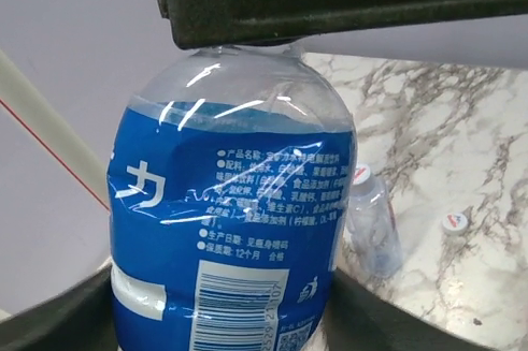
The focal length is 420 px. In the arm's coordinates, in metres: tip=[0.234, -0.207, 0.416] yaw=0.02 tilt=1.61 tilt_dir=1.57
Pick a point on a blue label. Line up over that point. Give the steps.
Blue label: at (225, 223)
Spot straight below the gripper: (223, 272)
Offset right in the picture ≈ 0.020 m
Offset up in the picture ≈ -0.020 m (measured in the arm's xy plane; from this camera angle, the point appears above the landing spot)
Picture right, in the arm's axes = (cos(yaw), sin(yaw)) = (cos(0.02), sin(0.02)) = (1.000, 0.020)
Picture up, in the arm's axes = (-sin(yaw), cos(yaw)) = (-0.020, 1.000)
Move = offset right × picture right + offset up × picture up = 0.020 × (1.000, 0.020) + (-0.020) × (-0.020, 1.000) = (0.020, -0.020) m
Target = tip + move = (0.234, -0.207) + (0.020, -0.020) = (0.254, -0.227) m
Length of the move = √(0.020² + (-0.020)²) = 0.028 m
Lined up before the move (within 0.02 m)? 0.028 ≥ 0.02, so no
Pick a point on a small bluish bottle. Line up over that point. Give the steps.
Small bluish bottle: at (371, 224)
Spot straight below the gripper: (223, 272)
Offset right in the picture ≈ 0.062 m
Offset up in the picture ≈ 0.232 m
Picture right, in the arm's axes = (cos(yaw), sin(yaw)) = (cos(0.02), sin(0.02)) = (1.000, 0.020)
Picture up, in the arm's axes = (-sin(yaw), cos(yaw)) = (-0.020, 1.000)
Move = offset right × picture right + offset up × picture up = 0.062 × (1.000, 0.020) + 0.232 × (-0.020, 1.000) = (0.057, 0.233) m
Target = tip + move = (0.234, -0.207) + (0.057, 0.233) = (0.291, 0.026) m
Length of the move = √(0.057² + 0.233²) = 0.240 m
Lined up before the move (within 0.02 m)? 0.240 ≥ 0.02, so no
